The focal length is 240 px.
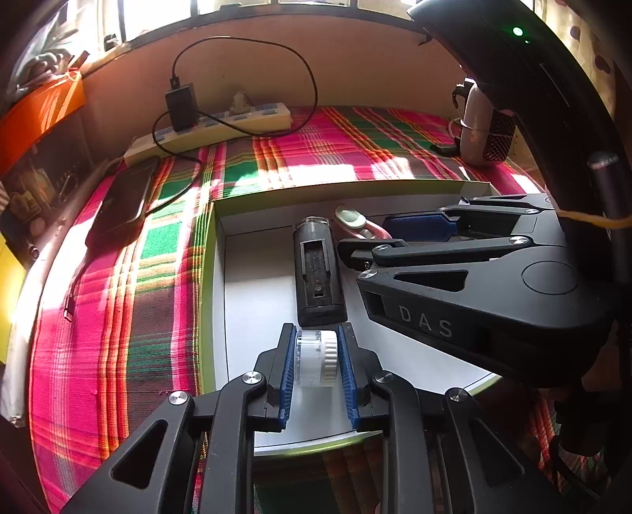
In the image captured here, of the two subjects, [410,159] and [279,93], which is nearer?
[410,159]

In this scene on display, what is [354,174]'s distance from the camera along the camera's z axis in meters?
0.232

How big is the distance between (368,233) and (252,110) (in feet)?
0.959

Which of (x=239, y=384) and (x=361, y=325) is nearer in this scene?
(x=239, y=384)

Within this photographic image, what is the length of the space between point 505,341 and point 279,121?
1.140 ft

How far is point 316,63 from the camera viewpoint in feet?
1.062

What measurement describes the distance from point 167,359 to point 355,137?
329mm

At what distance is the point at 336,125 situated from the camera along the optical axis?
327mm

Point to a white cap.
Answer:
(316, 358)

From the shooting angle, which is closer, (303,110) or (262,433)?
(262,433)

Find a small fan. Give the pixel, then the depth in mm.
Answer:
[484,131], 225 mm

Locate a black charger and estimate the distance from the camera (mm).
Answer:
[181,107], 247 mm

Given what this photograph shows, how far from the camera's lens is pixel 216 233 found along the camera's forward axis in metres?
0.147

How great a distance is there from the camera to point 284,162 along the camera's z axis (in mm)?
242

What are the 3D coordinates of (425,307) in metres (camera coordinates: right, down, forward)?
(0.030, 0.011, 0.061)

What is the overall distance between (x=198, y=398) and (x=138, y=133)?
0.492 m

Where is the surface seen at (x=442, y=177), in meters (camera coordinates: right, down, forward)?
(0.152, -0.109, 0.249)

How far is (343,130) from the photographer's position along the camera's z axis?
312mm

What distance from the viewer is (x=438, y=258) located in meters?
0.080

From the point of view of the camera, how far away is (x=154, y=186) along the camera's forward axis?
8.94 inches

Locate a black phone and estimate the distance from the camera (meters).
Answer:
(123, 198), 0.197 meters
